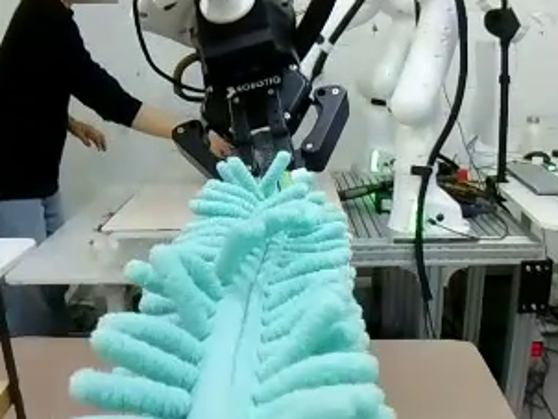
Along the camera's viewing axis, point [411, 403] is 63.9 cm out.
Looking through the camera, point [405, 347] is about 76.0 cm away.
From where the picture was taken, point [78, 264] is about 168.3 cm away.
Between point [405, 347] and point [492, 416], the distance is 16.7 cm.
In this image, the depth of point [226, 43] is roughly 44.6 cm.
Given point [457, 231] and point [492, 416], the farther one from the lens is point [457, 231].
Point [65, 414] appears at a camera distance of 61.5 cm.
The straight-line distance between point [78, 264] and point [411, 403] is 123.4 cm.
